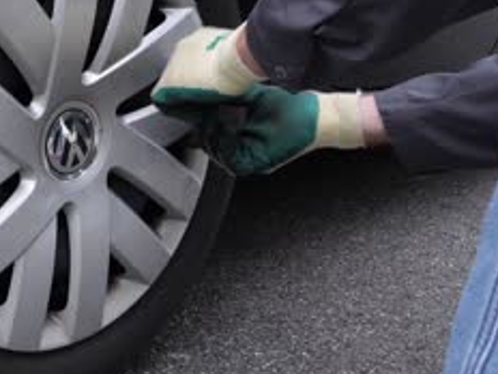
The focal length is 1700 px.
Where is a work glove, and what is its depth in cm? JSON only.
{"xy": [275, 127], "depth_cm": 165.3}
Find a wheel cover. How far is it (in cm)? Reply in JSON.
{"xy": [46, 138], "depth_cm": 161.9}
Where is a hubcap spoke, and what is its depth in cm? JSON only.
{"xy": [76, 1], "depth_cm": 159.6}
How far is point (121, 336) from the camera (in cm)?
176.6
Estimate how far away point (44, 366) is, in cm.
169.4
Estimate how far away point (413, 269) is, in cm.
216.2
